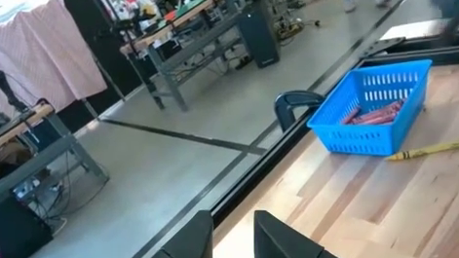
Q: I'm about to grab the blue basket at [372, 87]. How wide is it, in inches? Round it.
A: 6 in.
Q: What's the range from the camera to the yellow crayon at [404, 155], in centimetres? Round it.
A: 38 cm.
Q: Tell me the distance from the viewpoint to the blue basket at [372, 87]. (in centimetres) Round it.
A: 48 cm.
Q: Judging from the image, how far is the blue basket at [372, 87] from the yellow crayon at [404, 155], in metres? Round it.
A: 0.15 m.
